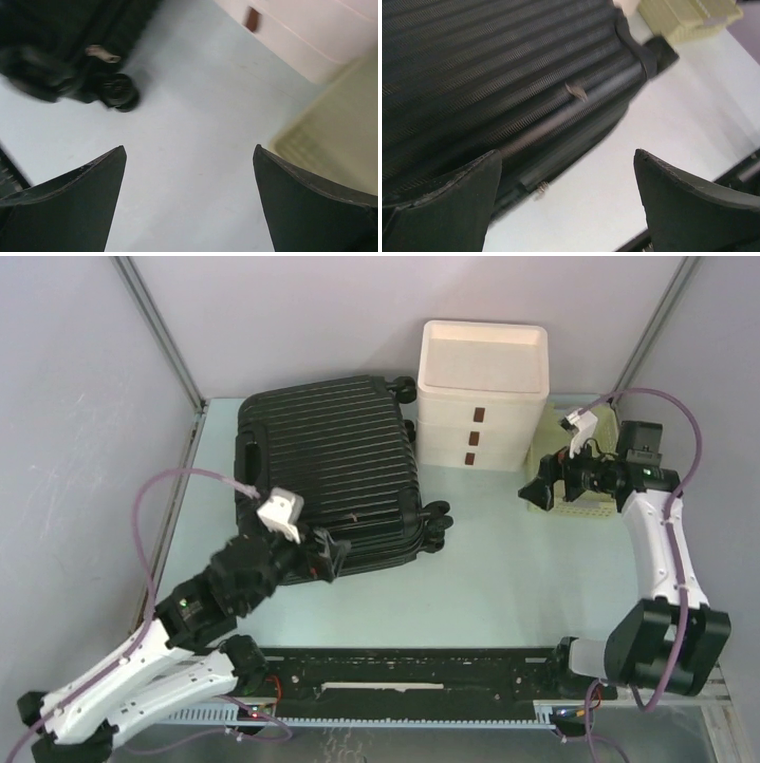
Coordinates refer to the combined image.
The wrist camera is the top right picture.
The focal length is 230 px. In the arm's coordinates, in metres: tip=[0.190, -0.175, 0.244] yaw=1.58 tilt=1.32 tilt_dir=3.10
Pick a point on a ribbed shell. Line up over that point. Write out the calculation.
Ribbed shell: pixel (477, 78)
Spot straight below the gripper: (546, 189)
Gap right in the image ≈ -0.074 m
Gap up in the image ≈ 0.072 m
Image right, in the arm's axes = (cos(yaw), sin(yaw)) = (cos(1.58), sin(1.58)) = (-0.009, 1.000)
Image up, in the arm's axes = (-sin(yaw), cos(yaw)) = (-1.000, -0.009)
Move = gap right × image right + gap up × image up = -0.074 × (-0.009, 1.000) + 0.072 × (-1.000, -0.009) = (-0.071, -0.075) m
New position = tip + move = (0.190, -0.175) + (-0.071, -0.075) = (0.119, -0.250) m
Distance to move = √((-0.071)² + (-0.075)²) = 0.103 m
Already lined up (within 0.02 m)? 0.103 ≥ 0.02, so no
